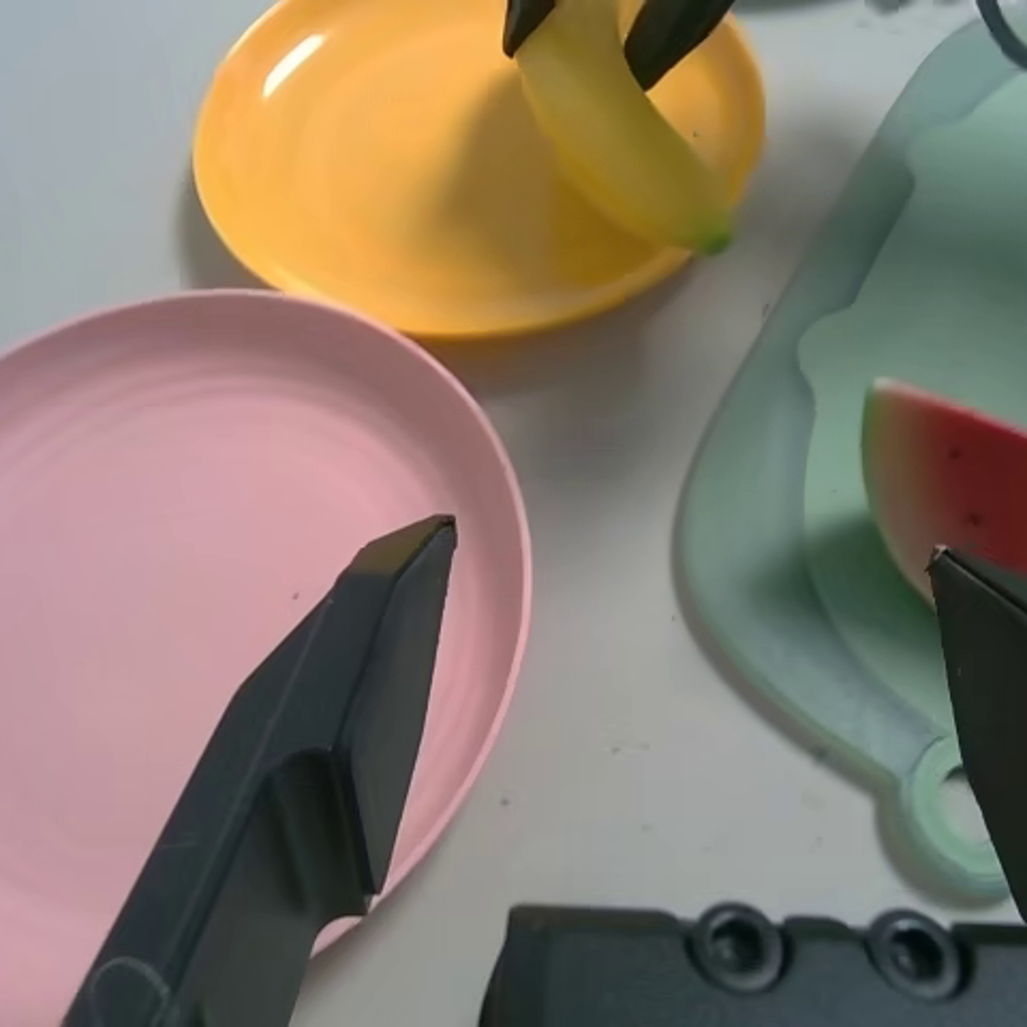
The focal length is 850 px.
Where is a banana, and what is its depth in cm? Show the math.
Location: (621, 155)
Edges: (563, 170), (659, 113)
Apparent span = sqrt((659 - 563)**2 + (170 - 113)**2) = 112 px
True span ~ 3.7 cm
Depth = focal length * true span / apparent span = 850 * 3.7 / 112 = 28.1 cm
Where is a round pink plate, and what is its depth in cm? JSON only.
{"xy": [165, 476], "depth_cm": 26.0}
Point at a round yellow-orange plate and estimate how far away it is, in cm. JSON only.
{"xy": [375, 170], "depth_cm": 32.0}
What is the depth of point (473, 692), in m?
0.23
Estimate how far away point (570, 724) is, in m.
0.23
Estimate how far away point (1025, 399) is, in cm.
26.8
